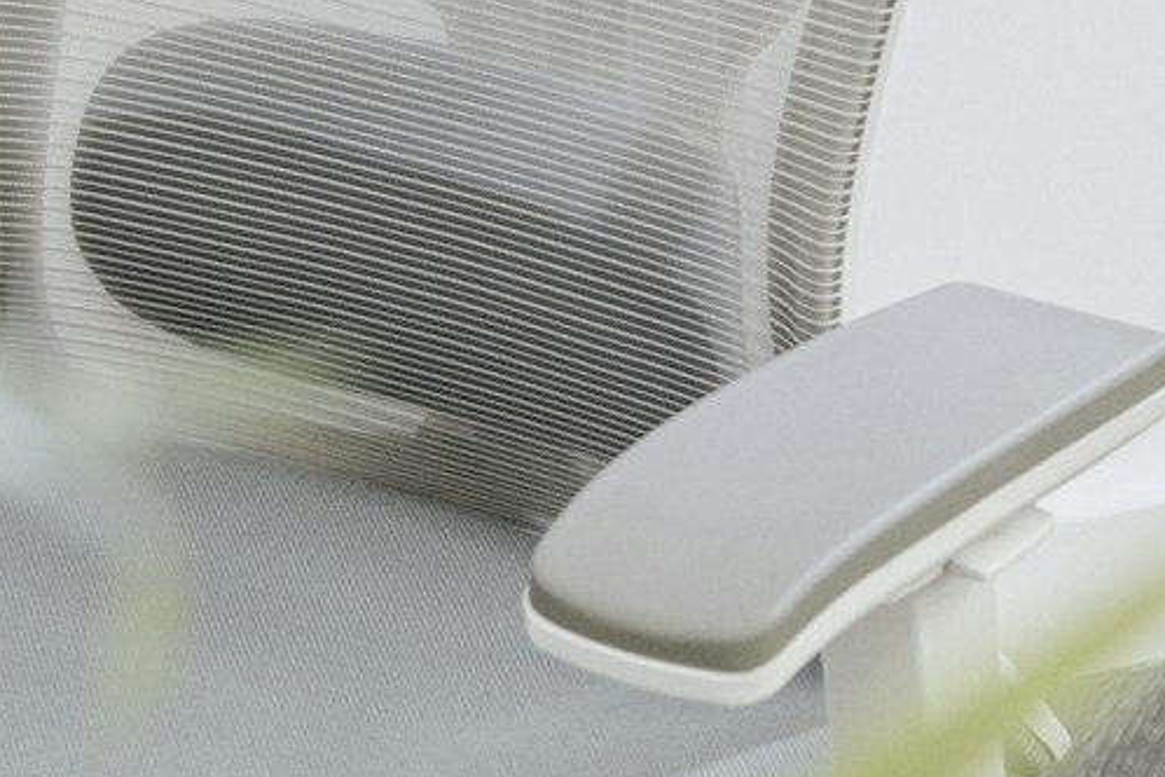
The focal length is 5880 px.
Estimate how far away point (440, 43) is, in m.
2.20
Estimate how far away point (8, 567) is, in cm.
220.0
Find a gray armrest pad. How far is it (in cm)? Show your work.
Location: (833, 473)
Opposite edges: (539, 621), (1156, 333)
Size in the image = sqrt((1156 - 539)^2 + (621 - 333)^2) = 681 px
Actual size: about 21.6 cm
Depth = focal length * actual size / size in the image = 5880 * 21.6 / 681 = 186.5 cm
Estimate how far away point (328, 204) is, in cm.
222.0
